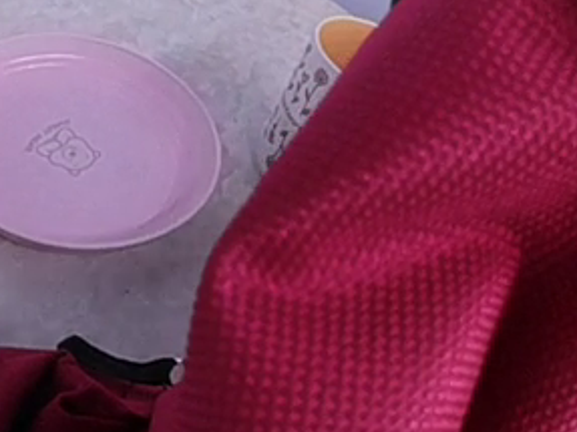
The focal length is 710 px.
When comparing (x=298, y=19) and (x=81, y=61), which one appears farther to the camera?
(x=298, y=19)

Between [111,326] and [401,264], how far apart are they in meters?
0.360

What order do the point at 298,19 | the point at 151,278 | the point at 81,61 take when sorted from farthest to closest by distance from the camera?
the point at 298,19 > the point at 81,61 > the point at 151,278

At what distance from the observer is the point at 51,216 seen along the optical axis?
0.420 meters

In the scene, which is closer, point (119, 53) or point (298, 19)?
point (119, 53)

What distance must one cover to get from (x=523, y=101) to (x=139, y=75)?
49.3 centimetres

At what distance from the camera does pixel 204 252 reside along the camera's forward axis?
45.6cm

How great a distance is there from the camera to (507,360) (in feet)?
0.205

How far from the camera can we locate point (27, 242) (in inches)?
15.77

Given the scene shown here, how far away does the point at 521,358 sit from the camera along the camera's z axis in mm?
62

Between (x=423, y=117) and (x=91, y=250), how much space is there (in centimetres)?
38.8

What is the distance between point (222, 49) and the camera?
609mm

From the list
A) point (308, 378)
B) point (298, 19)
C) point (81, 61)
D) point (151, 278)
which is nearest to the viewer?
point (308, 378)

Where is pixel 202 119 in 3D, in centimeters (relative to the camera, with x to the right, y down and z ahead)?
(-6.1, -6.9, 50.3)

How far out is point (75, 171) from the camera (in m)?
0.452

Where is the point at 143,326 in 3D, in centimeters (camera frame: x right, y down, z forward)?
(-8.4, 6.4, 40.3)

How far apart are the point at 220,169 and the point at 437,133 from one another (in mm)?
432

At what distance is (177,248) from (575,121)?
409 mm

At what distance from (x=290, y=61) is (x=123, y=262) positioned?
289 millimetres

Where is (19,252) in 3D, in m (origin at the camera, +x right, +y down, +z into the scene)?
(-0.160, 0.020, 0.402)

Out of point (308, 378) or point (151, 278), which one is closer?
point (308, 378)

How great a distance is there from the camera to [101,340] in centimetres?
38.6

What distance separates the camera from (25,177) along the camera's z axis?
0.431 metres
